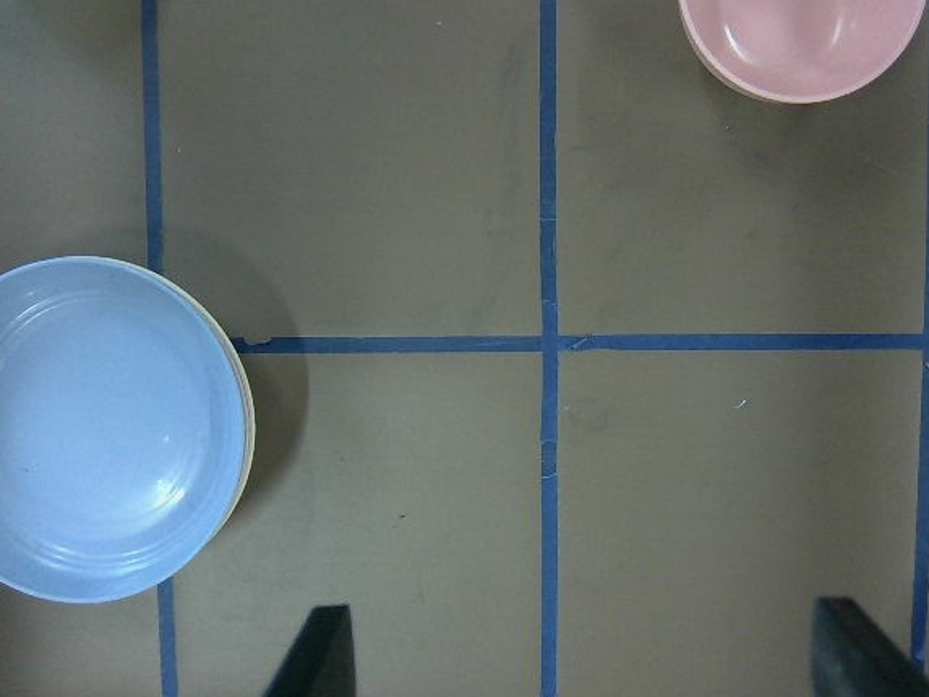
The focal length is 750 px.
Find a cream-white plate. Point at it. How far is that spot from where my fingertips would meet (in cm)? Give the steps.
Where the fingertips would meet: at (577, 618), depth ≈ 16.0 cm
Cream-white plate: at (247, 423), depth ≈ 45.0 cm
Forward = object depth − fingertip depth = 45.0 − 16.0 = 29.0 cm
Right of the fingertips ≈ -17.6 cm
Down from the fingertips ≈ -1.2 cm
Distance = √(forward² + right² + down²) = √(29.0² + (-17.6)² + (-1.2)²) = 33.9 cm
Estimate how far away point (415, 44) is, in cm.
46.2
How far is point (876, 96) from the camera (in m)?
0.461
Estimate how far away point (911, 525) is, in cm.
47.7
